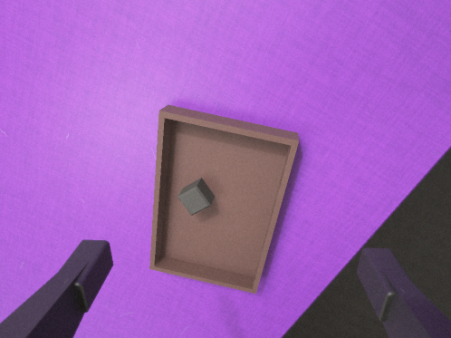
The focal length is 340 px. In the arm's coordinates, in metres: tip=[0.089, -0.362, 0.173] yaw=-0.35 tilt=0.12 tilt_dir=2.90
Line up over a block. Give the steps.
Block: pixel (196, 197)
Going straight down, the gripper lands at: (259, 150)
Error right in the image ≈ -0.041 m
Error up in the image ≈ -0.032 m
Image right, in the arm's axes = (cos(yaw), sin(yaw)) = (cos(-0.35), sin(-0.35)) = (0.939, -0.343)
Image up, in the arm's axes = (-sin(yaw), cos(yaw)) = (0.343, 0.939)
Move = error right × image right + error up × image up = -0.041 × (0.939, -0.343) + (-0.032) × (0.343, 0.939) = (-0.049, -0.016) m
New position = tip + move = (0.089, -0.362) + (-0.049, -0.016) = (0.040, -0.378) m
Length of the move = √((-0.049)² + (-0.016)²) = 0.052 m
Lined up to begin with (within 0.02 m)? 0.052 ≥ 0.02, so no
